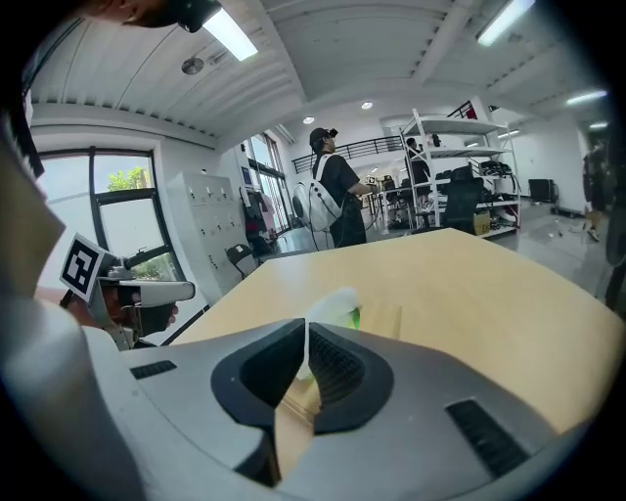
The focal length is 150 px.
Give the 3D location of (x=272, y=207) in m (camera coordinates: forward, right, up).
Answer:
(3.393, -0.888, 0.983)

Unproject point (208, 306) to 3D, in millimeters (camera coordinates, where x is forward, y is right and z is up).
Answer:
(1837, -1472, -841)

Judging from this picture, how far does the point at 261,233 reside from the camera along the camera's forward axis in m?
3.050

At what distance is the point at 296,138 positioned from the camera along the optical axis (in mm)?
5523

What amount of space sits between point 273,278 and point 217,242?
157.6cm

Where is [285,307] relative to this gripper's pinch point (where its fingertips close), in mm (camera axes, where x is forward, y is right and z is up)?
(266, -58, -102)

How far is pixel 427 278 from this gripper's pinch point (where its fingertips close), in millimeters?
375

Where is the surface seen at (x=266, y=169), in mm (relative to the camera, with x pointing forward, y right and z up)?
(4371, -1401, 2582)

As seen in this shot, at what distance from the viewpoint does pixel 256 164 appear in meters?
3.902

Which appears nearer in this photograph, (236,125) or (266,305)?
(266,305)

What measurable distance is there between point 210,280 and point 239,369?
201.2 centimetres

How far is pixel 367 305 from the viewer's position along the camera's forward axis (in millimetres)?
303

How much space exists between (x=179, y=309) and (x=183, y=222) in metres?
1.092

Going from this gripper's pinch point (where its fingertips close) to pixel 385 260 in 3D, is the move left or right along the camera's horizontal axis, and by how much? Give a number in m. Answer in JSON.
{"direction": "right", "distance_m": 0.271}

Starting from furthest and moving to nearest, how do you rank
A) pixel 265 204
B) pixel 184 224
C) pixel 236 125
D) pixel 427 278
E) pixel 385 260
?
pixel 265 204 → pixel 236 125 → pixel 184 224 → pixel 385 260 → pixel 427 278

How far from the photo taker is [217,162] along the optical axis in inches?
92.12

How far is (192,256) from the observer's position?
5.234ft

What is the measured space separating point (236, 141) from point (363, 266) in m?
2.996

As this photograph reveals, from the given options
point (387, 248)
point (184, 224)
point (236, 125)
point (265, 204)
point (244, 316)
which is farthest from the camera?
point (265, 204)

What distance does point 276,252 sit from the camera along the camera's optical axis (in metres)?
3.014

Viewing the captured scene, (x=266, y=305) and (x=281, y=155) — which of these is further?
(x=281, y=155)

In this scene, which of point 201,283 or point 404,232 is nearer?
point 201,283

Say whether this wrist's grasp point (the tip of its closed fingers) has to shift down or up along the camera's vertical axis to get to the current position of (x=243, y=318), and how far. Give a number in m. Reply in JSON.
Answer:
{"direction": "down", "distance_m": 0.134}

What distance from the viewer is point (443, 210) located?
1455 millimetres

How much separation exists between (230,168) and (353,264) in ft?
10.913

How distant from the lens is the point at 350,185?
3.302 ft

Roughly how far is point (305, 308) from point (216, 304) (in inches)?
13.03
